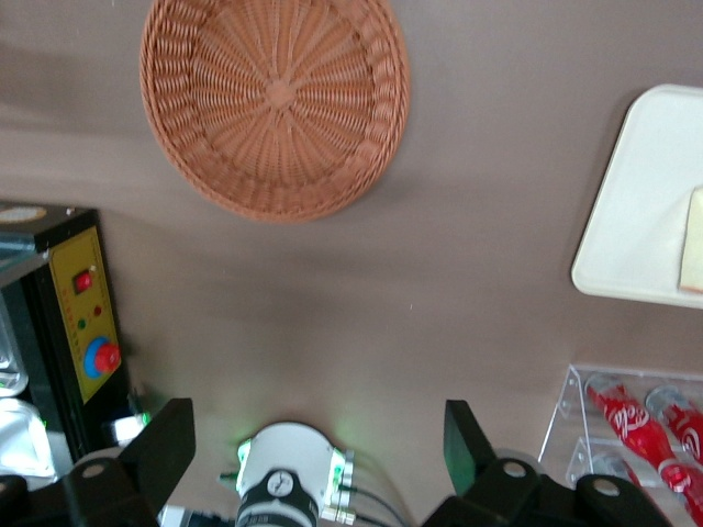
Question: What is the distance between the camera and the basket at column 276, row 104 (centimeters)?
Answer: About 50.9 cm.

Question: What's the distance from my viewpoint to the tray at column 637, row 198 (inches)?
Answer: It's about 21.1 in away.

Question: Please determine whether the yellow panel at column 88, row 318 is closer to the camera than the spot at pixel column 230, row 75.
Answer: no

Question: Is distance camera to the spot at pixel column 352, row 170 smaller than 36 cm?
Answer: no

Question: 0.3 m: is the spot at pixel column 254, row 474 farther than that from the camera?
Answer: yes

